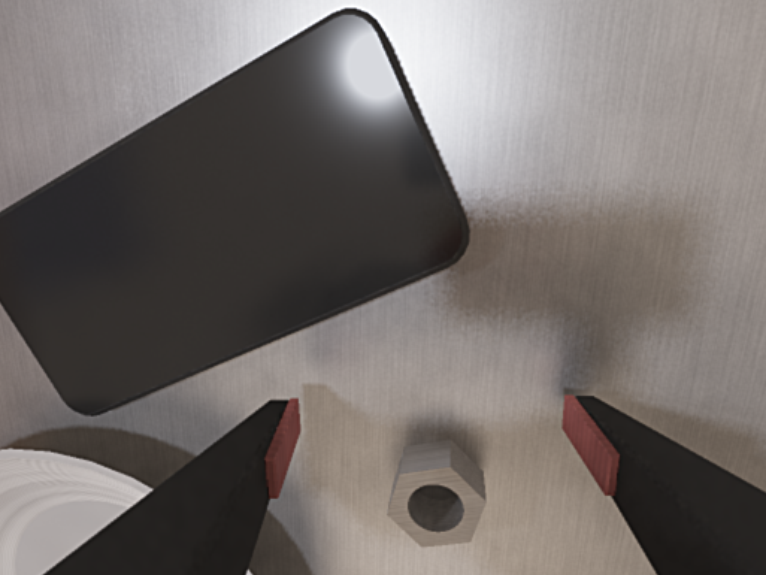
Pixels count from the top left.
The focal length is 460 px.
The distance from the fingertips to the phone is 8 centimeters.
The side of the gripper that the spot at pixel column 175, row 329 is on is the left.
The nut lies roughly 4 centimeters from the fingertips.
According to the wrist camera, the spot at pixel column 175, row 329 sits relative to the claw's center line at 2 centimeters up.
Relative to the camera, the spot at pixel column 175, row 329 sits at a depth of 14 centimeters.
